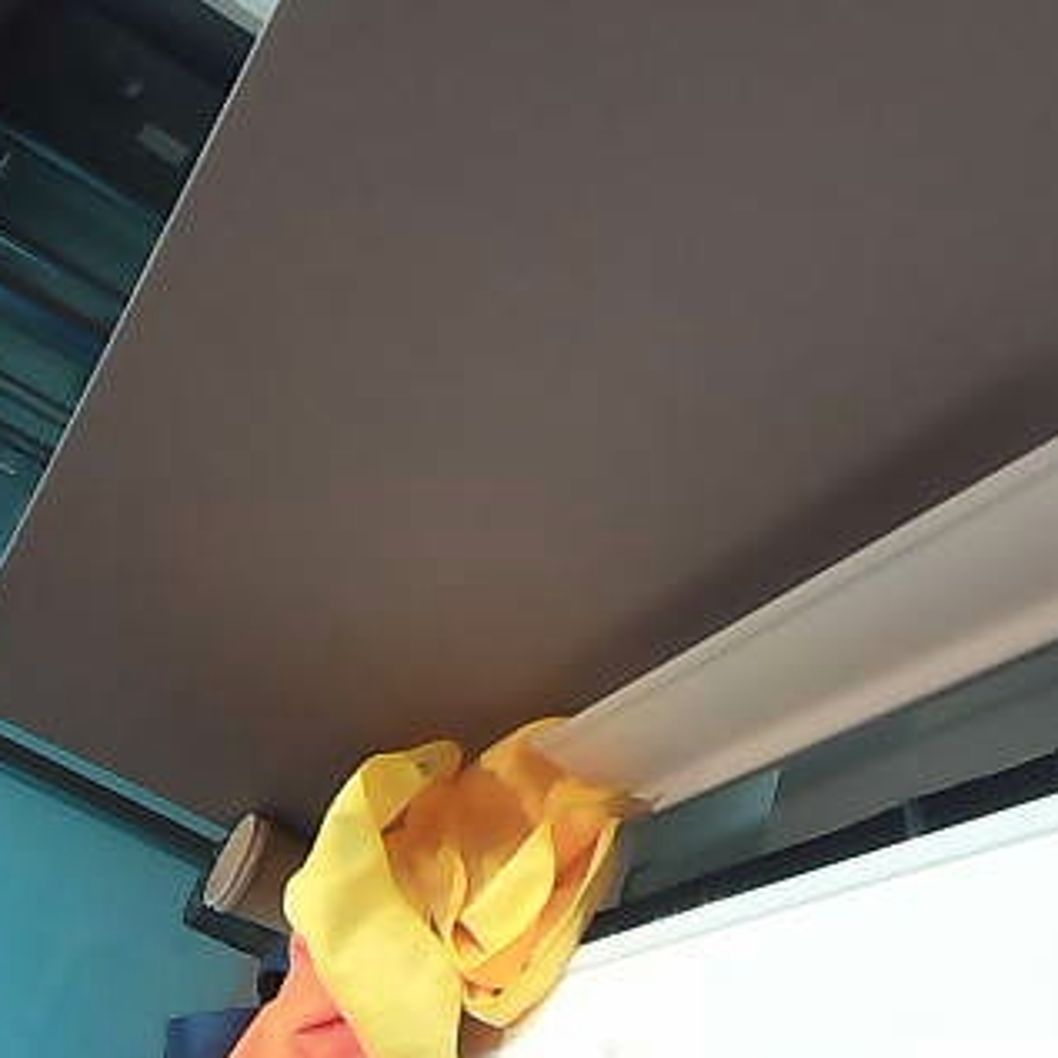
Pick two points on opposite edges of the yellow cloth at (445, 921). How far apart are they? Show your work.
Real span ≈ 13.7 cm
Edges: (319, 843), (552, 987)
Span in pixels = sqrt((552 - 319)^2 + (987 - 843)^2) = 274 px
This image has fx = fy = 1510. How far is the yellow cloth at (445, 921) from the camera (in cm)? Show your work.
Distance from the camera = focal length * real span / span in pixels = 1510 * 13.7 / 274 = 75.5 cm
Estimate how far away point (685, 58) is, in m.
0.454
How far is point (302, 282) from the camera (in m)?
0.587
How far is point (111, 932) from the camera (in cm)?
305.5
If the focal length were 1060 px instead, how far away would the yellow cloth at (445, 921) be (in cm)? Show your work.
Distance from the camera = focal length * real span / span in pixels = 1060 * 13.7 / 274 = 53.0 cm
